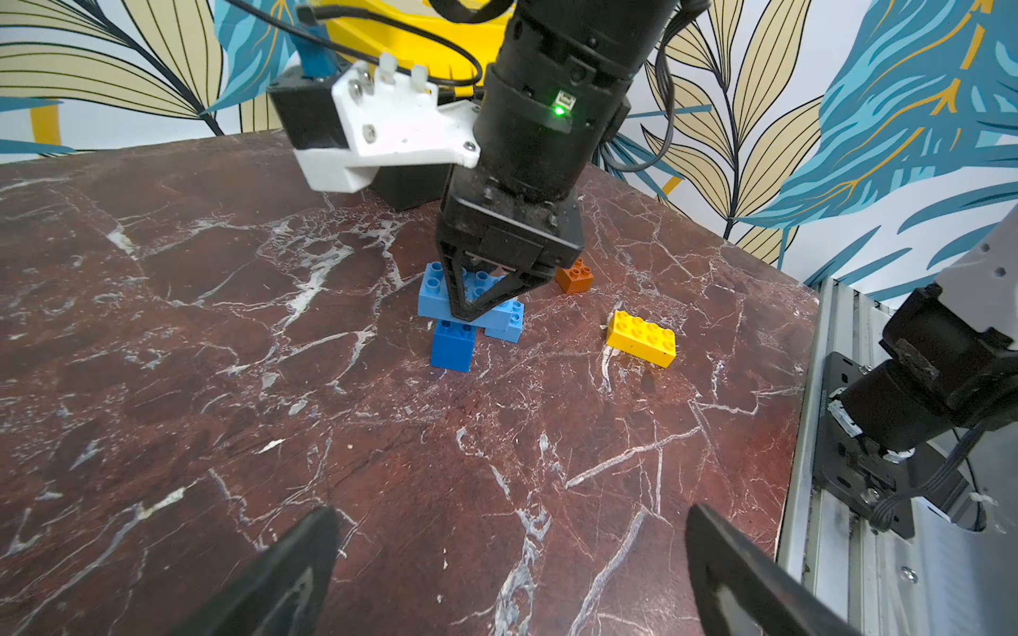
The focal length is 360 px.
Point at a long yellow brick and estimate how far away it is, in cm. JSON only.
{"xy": [642, 337], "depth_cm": 35.1}
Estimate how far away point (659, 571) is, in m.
0.232
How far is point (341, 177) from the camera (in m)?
0.175
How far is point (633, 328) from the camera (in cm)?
35.4
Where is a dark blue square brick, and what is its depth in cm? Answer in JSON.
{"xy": [452, 348], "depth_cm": 28.5}
